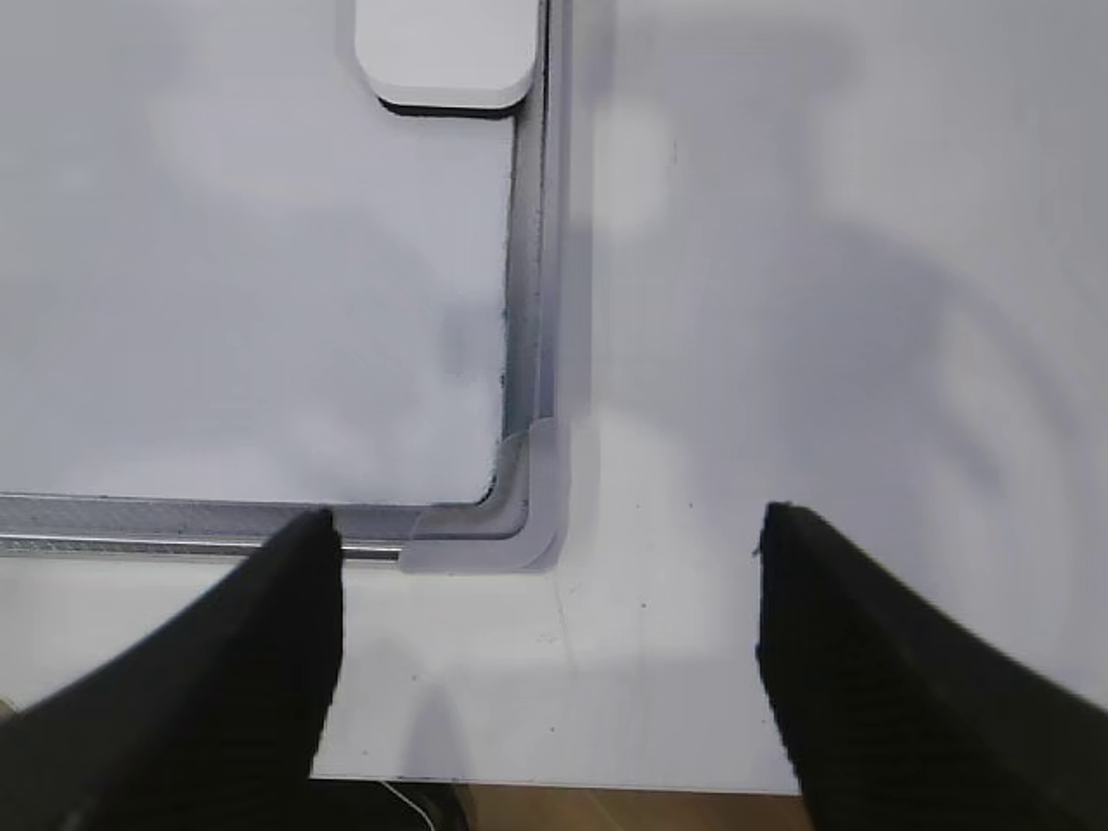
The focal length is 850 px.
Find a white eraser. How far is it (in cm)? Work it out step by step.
Location: (428, 52)
Opposite edges: (357, 55), (535, 55)
Apparent span = 535 - 357 = 178 px
Actual span: about 6.2 cm
Depth = focal length * actual span / apparent span = 850 * 6.2 / 178 = 29.6 cm
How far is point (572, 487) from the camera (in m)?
0.285
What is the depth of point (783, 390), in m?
0.299
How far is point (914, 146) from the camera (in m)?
0.330
